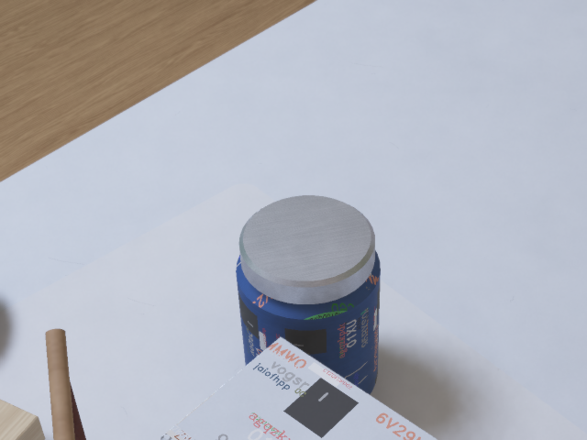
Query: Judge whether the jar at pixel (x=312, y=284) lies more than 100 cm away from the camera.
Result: No
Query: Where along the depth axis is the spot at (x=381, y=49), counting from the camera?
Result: 79.3 cm
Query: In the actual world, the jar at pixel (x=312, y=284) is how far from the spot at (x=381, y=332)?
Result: 12.4 cm
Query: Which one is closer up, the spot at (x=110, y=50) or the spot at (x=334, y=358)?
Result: The spot at (x=334, y=358)
